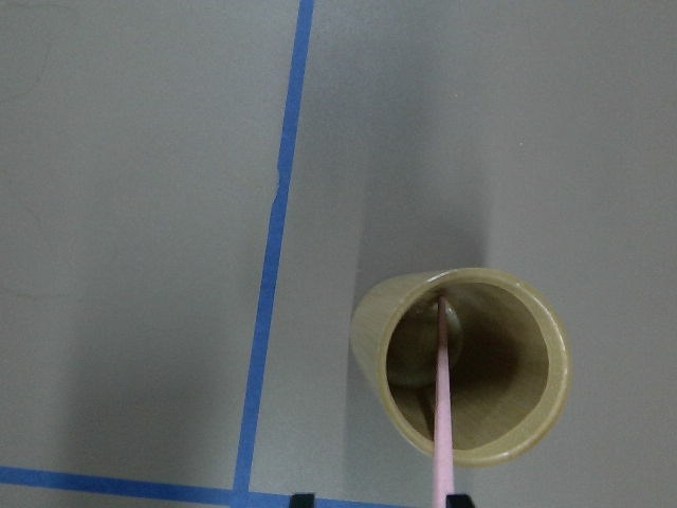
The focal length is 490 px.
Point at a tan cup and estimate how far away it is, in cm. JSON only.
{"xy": [530, 378], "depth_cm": 22.4}
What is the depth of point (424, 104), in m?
0.34
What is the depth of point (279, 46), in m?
0.34
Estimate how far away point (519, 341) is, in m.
0.24
